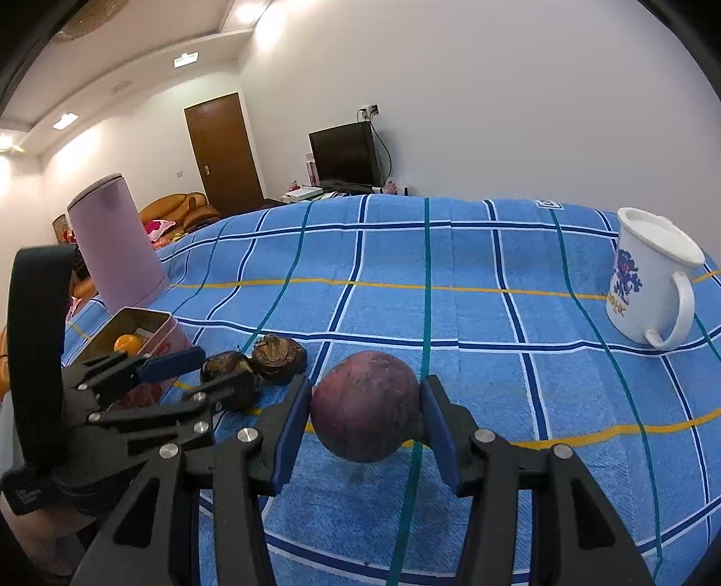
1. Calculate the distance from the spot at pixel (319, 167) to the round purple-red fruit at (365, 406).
Best guess: 232.4 cm.
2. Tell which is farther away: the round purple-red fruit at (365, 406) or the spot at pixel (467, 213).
The farther one is the spot at pixel (467, 213).
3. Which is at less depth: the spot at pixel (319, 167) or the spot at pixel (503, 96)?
The spot at pixel (503, 96) is closer to the camera.
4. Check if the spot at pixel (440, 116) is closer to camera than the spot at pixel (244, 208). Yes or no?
Yes.
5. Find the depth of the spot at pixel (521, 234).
Roughly 25.2 cm from the viewpoint.
